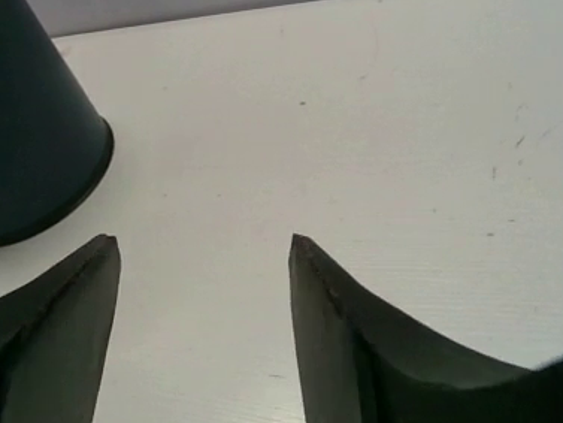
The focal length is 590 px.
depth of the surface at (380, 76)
~66.1 cm.

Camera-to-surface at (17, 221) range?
~62.7 cm.

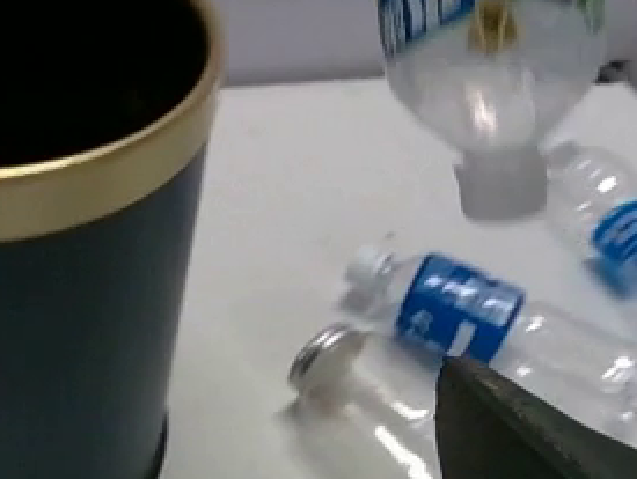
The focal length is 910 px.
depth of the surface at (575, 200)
~77.5 cm.

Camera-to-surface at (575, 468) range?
~9.6 cm.

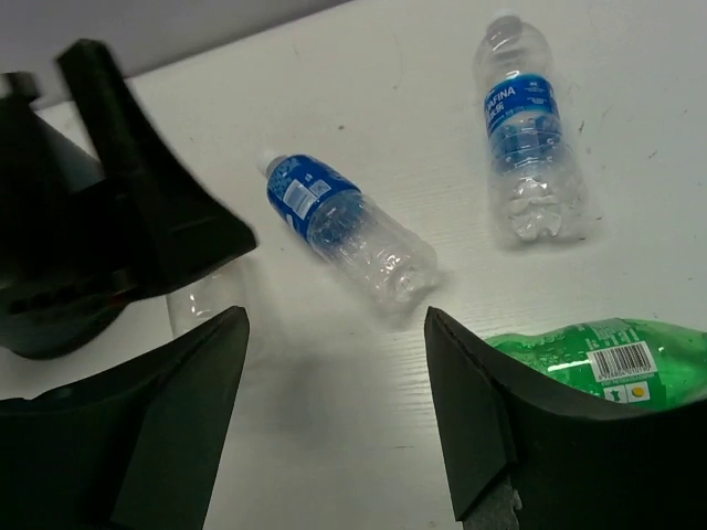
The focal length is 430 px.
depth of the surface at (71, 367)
~44.8 cm.

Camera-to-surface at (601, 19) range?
~41.6 cm.

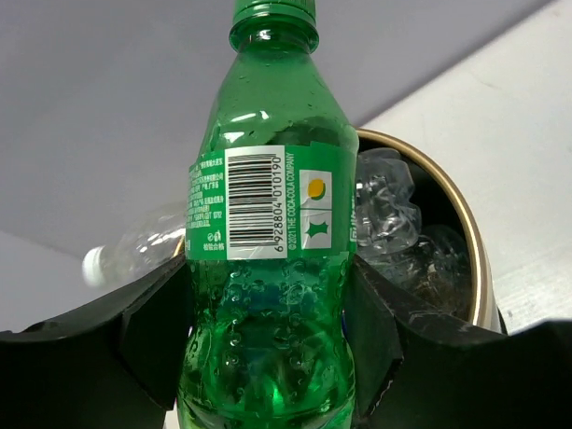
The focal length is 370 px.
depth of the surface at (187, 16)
~40.1 cm.

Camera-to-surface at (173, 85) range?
~45.6 cm.

